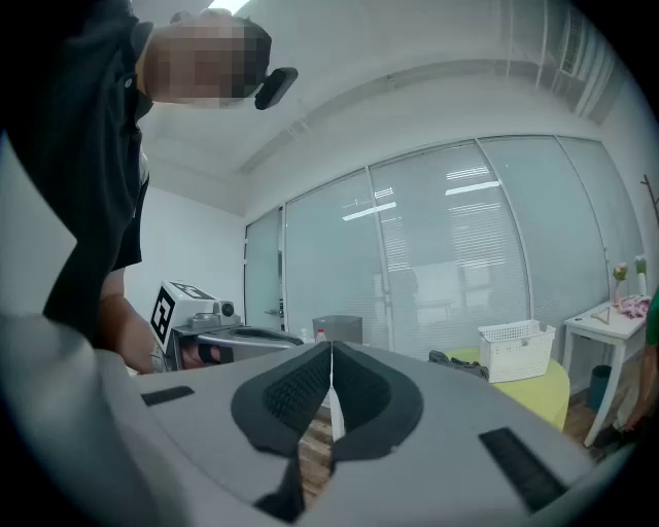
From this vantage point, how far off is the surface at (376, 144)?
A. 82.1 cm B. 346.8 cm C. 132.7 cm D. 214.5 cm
C
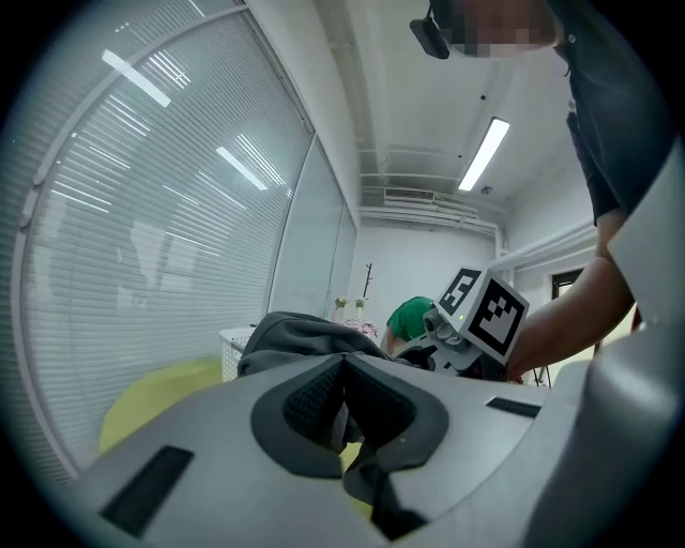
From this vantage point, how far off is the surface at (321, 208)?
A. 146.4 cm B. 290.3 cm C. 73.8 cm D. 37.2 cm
A
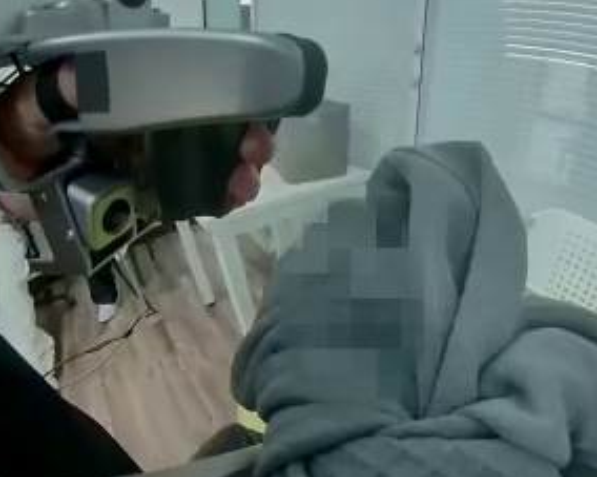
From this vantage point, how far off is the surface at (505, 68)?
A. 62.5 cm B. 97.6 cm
A
